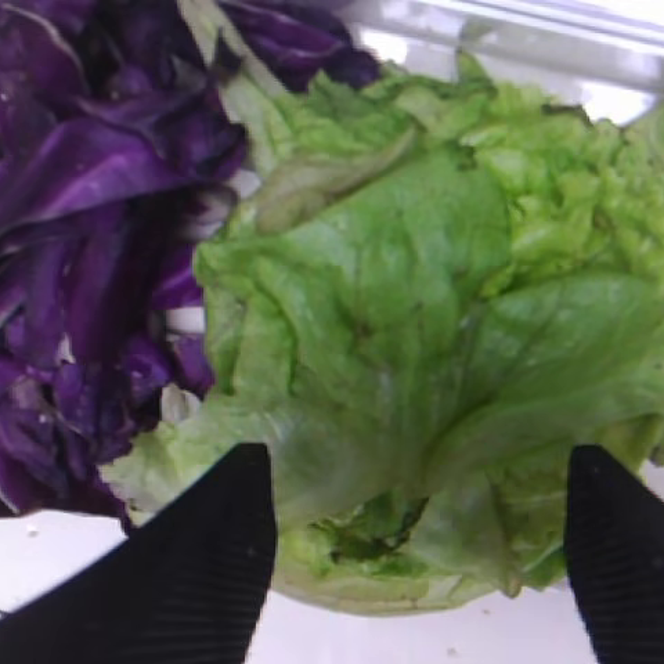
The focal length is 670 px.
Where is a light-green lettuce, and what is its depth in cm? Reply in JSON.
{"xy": [459, 318], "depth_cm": 12.3}
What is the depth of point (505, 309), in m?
0.128
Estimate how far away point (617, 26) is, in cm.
12.8
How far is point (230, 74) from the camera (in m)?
0.124
